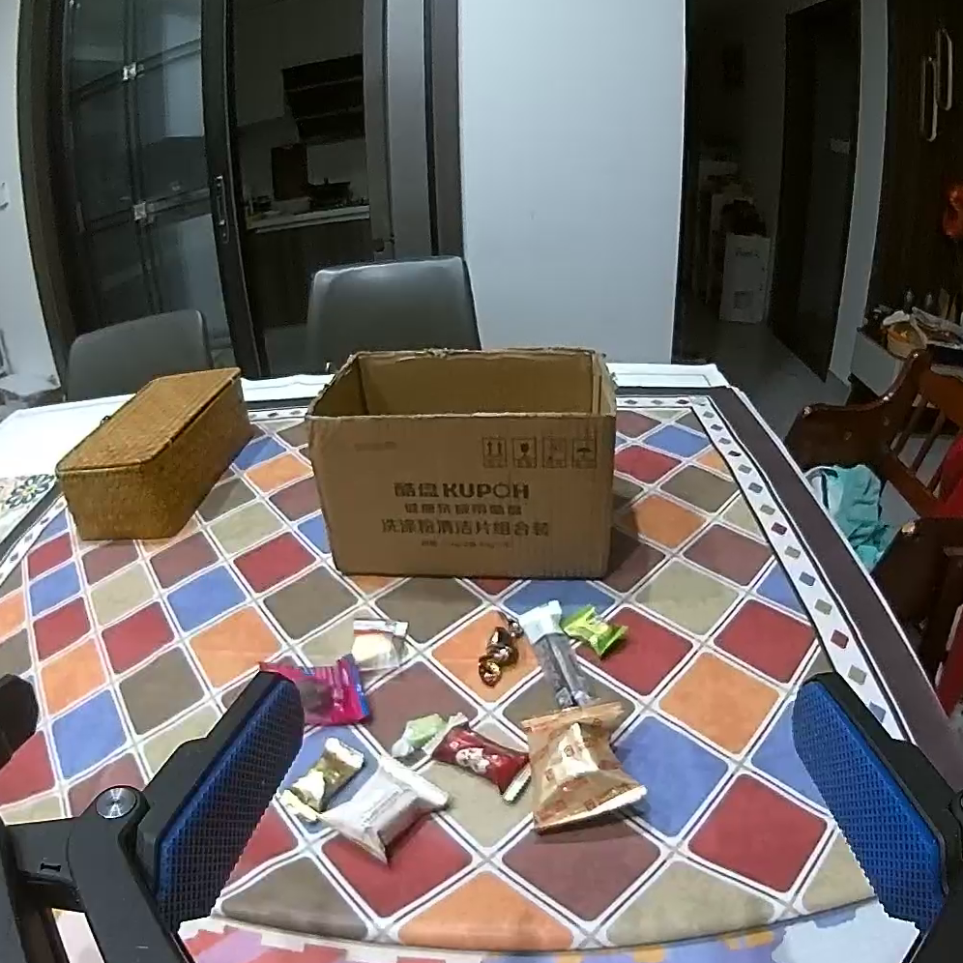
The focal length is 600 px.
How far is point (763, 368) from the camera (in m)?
2.982
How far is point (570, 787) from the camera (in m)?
0.309
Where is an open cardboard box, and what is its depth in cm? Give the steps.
Position in the image: (468, 467)
Edge pixels: (310, 464), (614, 464)
Size in pixels = 614 - 310 = 304 px
Actual size ≈ 23.0 cm
Depth = focal length × actual size / size in pixels = 600 × 23.0 / 304 = 45.4 cm
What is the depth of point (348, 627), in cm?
44.8
